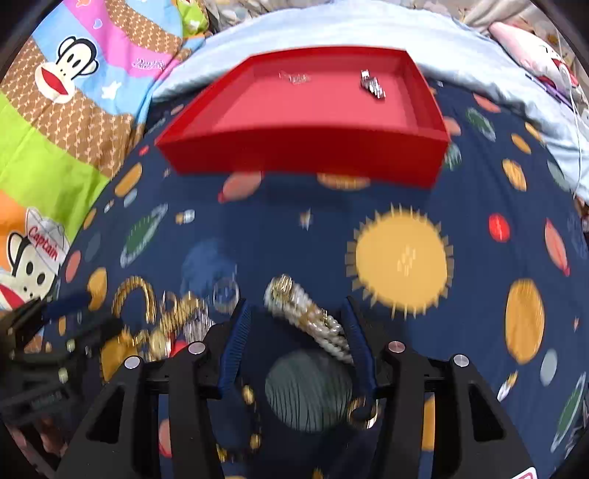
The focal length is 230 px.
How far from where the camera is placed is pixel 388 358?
0.071 meters

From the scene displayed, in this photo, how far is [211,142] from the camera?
0.516ft

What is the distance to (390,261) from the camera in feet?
0.426

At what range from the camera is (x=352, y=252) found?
138mm

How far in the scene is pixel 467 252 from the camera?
0.120 meters

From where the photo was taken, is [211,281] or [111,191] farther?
[111,191]

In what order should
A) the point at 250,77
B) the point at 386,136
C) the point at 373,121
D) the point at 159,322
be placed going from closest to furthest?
the point at 386,136
the point at 159,322
the point at 373,121
the point at 250,77

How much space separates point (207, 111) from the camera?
0.223 meters

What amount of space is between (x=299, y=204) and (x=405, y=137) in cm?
8.6

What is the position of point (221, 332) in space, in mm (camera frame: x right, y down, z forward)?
(-31, 35, 88)

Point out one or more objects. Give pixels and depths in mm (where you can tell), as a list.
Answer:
- pearl bracelet (309, 317)
- red tray (305, 114): 217 mm

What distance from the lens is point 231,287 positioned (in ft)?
0.474

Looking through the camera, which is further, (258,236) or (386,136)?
(258,236)

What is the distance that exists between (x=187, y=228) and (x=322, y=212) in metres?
0.111

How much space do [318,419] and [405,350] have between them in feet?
0.224

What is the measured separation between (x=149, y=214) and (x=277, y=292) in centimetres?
16.9

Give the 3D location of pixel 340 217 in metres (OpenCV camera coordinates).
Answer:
(0.030, -0.020, 0.150)

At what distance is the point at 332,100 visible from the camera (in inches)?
8.85
